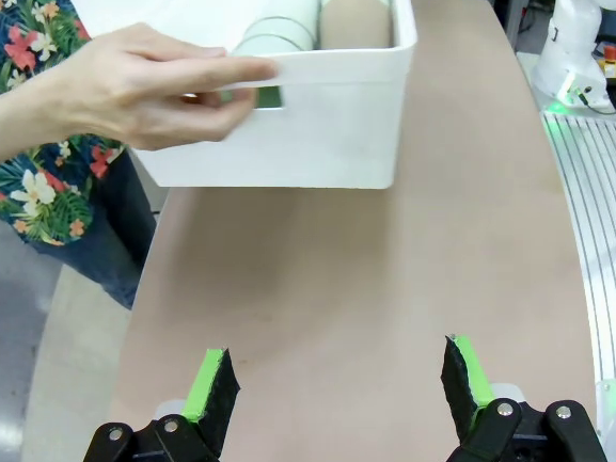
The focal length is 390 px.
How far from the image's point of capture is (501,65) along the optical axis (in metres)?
0.645

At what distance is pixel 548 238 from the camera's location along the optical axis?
1.493 ft

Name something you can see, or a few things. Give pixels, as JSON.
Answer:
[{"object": "basket", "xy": [318, 122]}]

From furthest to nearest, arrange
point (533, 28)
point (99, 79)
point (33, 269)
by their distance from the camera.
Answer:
point (533, 28) → point (33, 269) → point (99, 79)

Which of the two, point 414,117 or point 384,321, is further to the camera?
point 414,117

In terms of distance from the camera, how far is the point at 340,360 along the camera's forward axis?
1.377 feet

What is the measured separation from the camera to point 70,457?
1195 mm

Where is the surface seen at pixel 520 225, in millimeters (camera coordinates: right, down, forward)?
(289, -8, 471)

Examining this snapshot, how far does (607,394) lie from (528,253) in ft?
0.977

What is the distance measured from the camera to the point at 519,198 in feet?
1.614

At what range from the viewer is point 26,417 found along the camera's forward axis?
4.256 feet

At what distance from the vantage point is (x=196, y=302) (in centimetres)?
47.9

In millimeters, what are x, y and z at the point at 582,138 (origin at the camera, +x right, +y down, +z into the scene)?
(623, -214, 706)

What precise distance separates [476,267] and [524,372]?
14.5cm

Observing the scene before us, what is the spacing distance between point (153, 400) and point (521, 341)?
0.450 metres

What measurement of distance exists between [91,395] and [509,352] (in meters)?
1.574

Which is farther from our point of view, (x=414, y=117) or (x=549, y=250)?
(x=414, y=117)

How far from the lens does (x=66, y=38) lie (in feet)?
1.605
